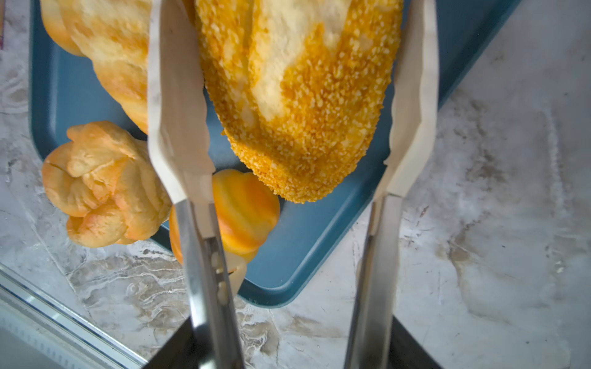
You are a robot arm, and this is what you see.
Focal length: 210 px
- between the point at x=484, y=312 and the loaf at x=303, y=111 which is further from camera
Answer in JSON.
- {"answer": "point at x=484, y=312"}
